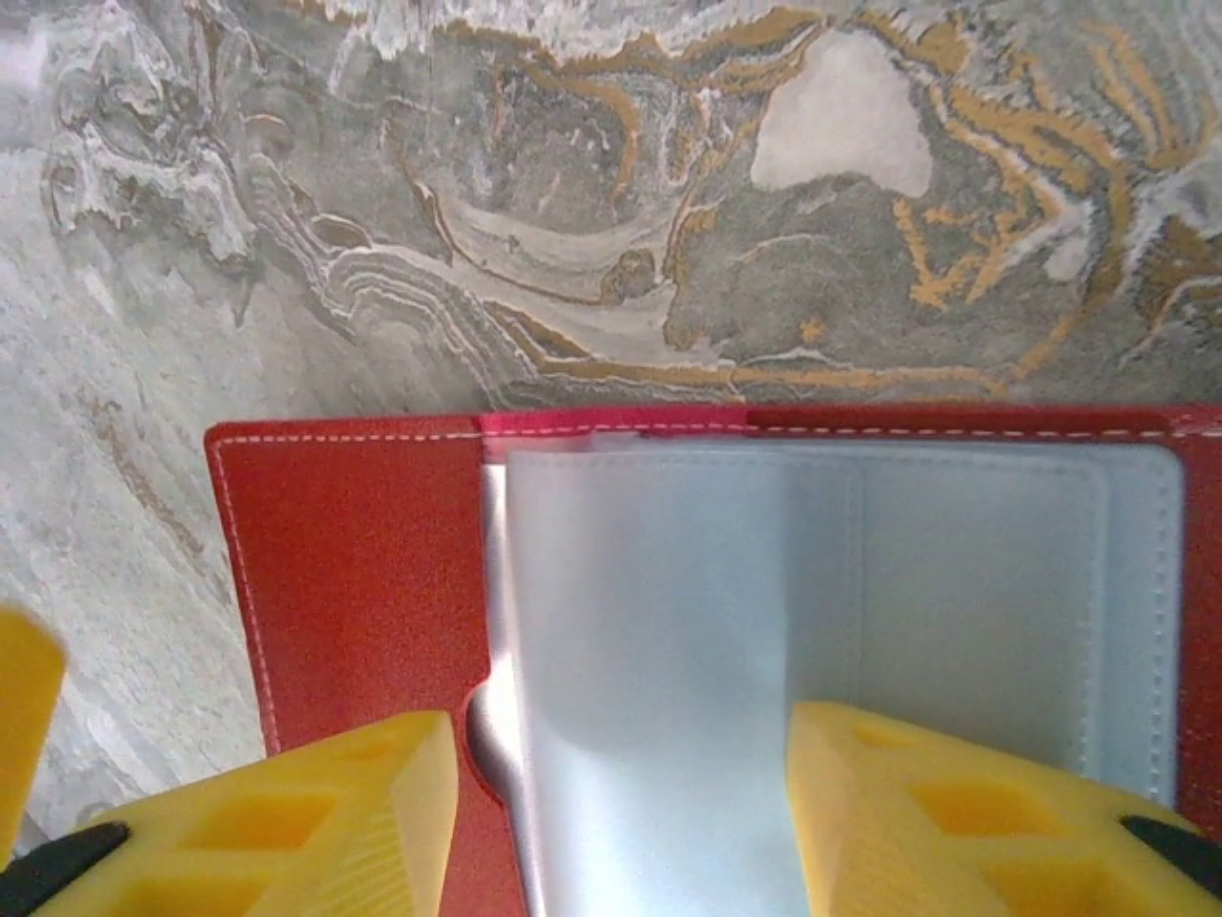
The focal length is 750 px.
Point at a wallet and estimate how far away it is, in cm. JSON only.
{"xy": [990, 574], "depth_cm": 7.9}
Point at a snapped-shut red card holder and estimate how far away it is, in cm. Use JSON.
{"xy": [350, 516], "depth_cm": 12.8}
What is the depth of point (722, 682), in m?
0.099
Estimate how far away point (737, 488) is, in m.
0.092
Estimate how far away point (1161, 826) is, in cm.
6.1
